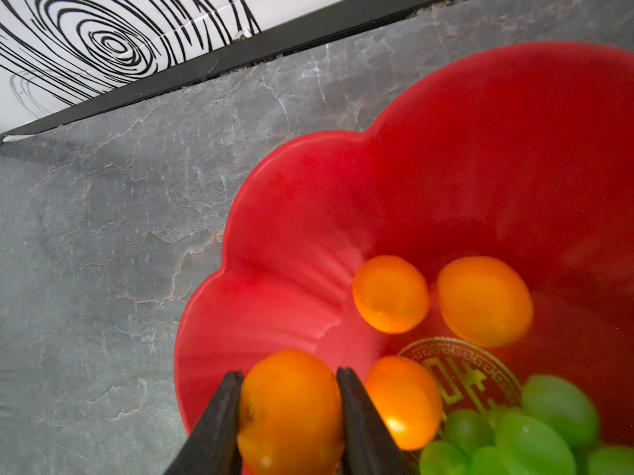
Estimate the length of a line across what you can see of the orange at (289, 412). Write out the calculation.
Physical size ~ 2.8 cm
Edge pixels: (239, 412), (342, 412)
Size in the image = 342 - 239 = 103 px
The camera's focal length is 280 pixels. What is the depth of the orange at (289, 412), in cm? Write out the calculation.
Distance = focal length * physical size / size in the image = 280 * 2.8 / 103 = 7.6 cm
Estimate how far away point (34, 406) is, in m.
0.329
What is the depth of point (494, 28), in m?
0.132
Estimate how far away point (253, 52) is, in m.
0.225
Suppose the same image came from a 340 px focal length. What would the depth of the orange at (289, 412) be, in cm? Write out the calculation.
Distance = focal length * physical size / size in the image = 340 * 2.8 / 103 = 9.2 cm
